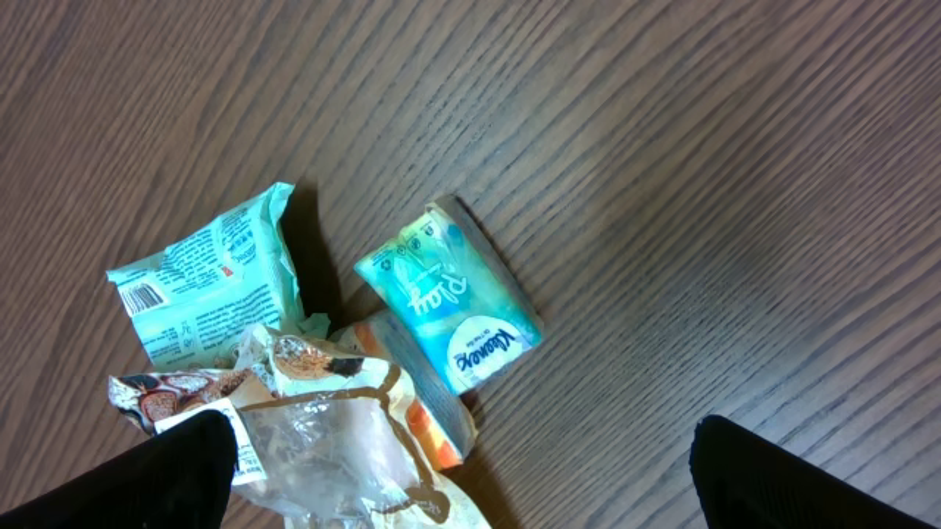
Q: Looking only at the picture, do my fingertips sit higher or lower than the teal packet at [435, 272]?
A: In the picture, the fingertips appear lower than the teal packet at [435, 272].
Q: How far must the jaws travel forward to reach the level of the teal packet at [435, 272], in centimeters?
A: Approx. 10.5 centimeters.
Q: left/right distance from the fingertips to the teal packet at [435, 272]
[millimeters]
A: 13 millimeters to the left to line up with the teal packet at [435, 272].
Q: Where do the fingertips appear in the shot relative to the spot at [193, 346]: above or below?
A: In the shot, the fingertips are below the spot at [193, 346].
